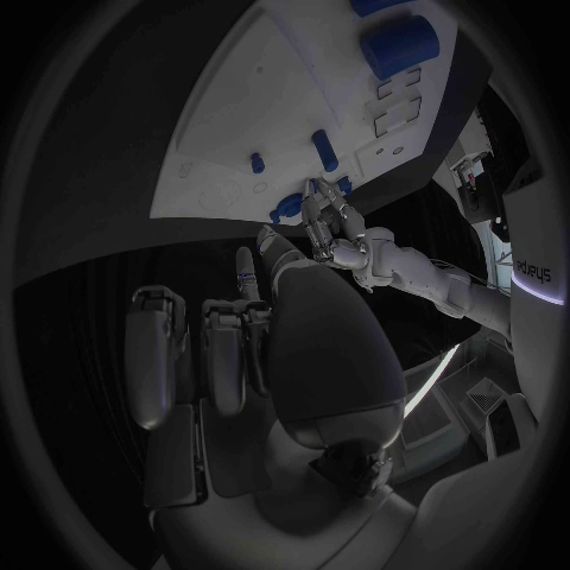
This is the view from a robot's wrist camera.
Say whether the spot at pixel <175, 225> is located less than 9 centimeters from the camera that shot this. no
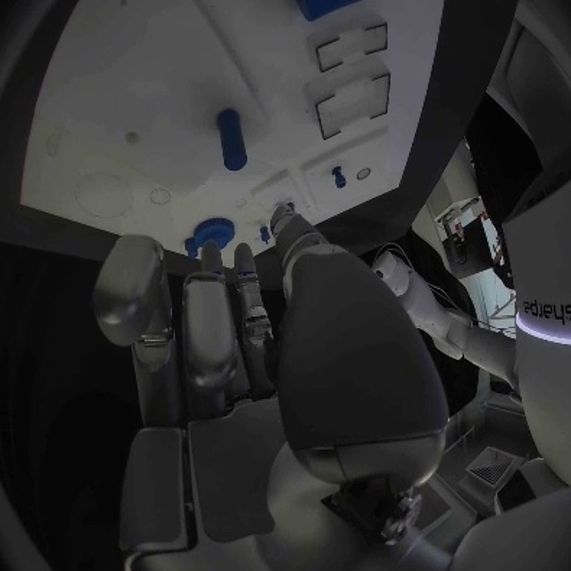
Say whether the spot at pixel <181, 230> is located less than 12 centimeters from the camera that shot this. no
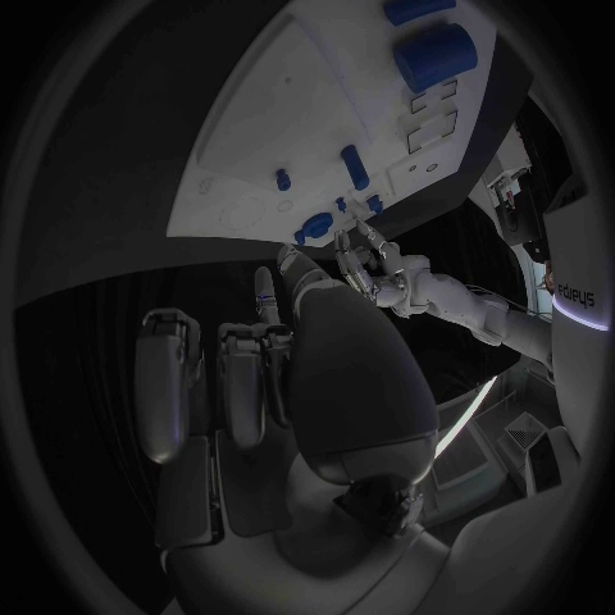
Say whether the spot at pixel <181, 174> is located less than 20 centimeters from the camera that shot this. yes
